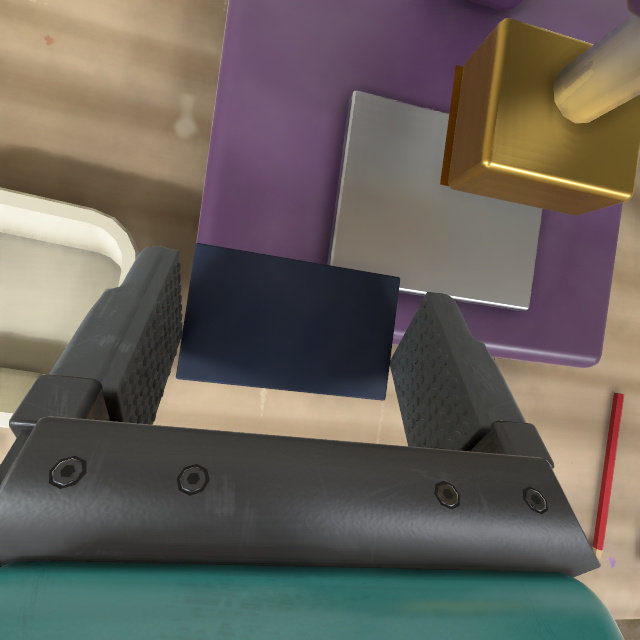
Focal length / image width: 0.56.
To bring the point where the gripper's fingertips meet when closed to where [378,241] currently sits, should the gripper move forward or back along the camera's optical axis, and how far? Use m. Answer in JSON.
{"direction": "forward", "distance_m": 0.065}

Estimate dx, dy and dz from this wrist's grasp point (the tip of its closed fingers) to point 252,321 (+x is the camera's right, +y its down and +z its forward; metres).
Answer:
(-0.018, 0.003, 0.007)

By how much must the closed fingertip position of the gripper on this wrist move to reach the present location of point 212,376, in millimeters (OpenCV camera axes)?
(-32, 23, 4)

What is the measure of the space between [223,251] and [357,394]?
74mm

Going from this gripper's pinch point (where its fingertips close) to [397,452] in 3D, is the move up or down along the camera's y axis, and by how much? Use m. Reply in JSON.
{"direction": "down", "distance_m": 0.027}

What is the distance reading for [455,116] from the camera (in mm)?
143

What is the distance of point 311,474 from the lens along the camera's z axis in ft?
0.206

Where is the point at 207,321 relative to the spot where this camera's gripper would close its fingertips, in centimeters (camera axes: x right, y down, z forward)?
(-3.4, 0.3, 0.4)

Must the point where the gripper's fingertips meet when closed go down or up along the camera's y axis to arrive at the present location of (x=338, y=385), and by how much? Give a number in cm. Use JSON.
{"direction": "down", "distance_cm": 2.7}

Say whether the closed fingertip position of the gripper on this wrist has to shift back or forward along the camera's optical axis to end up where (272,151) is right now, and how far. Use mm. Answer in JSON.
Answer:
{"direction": "forward", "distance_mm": 64}

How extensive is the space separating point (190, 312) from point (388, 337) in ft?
0.249

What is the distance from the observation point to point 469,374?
0.328 ft

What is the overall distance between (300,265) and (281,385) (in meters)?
0.046

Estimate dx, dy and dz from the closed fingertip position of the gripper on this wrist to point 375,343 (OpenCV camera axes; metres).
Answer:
(0.029, 0.011, 0.016)

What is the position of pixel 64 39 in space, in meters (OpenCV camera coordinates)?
(-0.164, -0.180, 0.238)

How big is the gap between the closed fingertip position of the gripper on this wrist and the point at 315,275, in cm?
2.0

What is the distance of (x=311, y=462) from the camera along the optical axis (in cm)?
6.4

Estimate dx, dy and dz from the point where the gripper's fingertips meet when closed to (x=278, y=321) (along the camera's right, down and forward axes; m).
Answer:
(-0.009, 0.003, 0.009)

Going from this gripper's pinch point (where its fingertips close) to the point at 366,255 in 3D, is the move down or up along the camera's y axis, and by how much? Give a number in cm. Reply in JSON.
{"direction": "up", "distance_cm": 3.2}

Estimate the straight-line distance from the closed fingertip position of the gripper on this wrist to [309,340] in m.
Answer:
0.015
